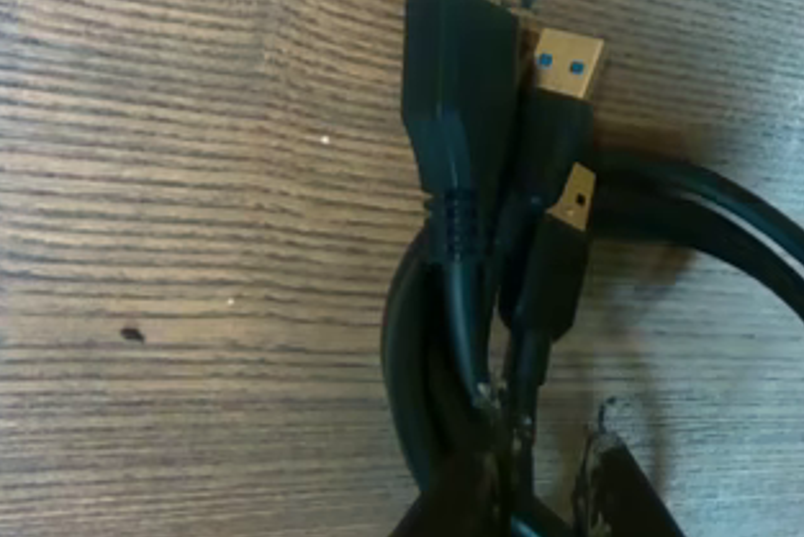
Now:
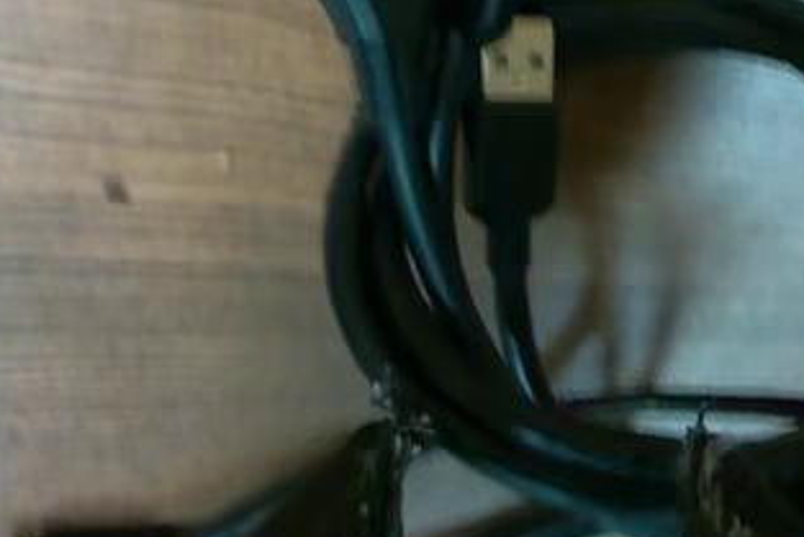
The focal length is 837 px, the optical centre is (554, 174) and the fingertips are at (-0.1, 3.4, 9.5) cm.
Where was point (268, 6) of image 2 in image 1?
[269, 166]
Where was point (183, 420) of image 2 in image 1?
out of view
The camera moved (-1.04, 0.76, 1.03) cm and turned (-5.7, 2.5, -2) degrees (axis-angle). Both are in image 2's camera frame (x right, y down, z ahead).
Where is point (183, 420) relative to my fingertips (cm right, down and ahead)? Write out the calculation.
Same point in image 1: out of view, so can't triangulate
Depth ≈ 14.9 cm
Right of the camera = (x - centre x) · depth / focal length = (183 - 554) · 14.9 / 837 = -6.6 cm
Down from the camera = (y - centre y) · depth / focal length = (420 - 174) · 14.9 / 837 = 4.4 cm
From the fingertips = (right, down, depth) - fingertips = (-6.6, 4.4, 14.9) - (-0.1, 3.4, 9.5) = (-6.5, 1.0, 5.4) cm
Between the fingers? no
